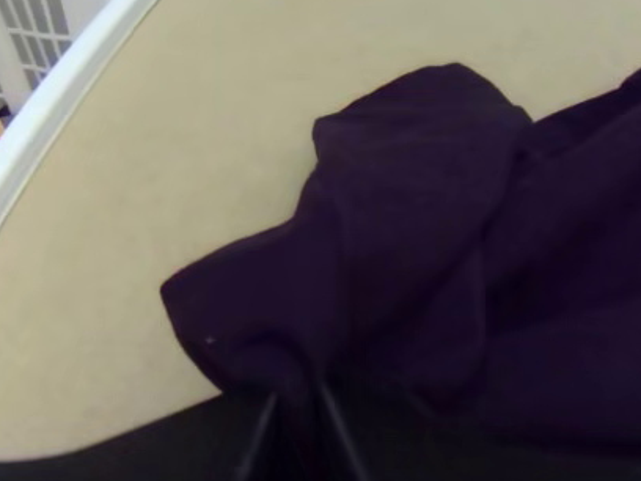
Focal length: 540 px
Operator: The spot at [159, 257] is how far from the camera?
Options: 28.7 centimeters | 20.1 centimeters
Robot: 20.1 centimeters
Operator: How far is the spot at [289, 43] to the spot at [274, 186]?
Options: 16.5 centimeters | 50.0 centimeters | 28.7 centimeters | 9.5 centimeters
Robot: 9.5 centimeters
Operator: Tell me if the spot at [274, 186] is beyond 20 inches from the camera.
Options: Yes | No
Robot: No
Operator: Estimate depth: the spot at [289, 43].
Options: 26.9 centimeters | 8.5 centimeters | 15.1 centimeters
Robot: 26.9 centimeters
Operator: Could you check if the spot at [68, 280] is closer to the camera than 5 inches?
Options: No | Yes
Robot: No
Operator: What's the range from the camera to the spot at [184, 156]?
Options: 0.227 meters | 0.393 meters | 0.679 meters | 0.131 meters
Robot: 0.227 meters
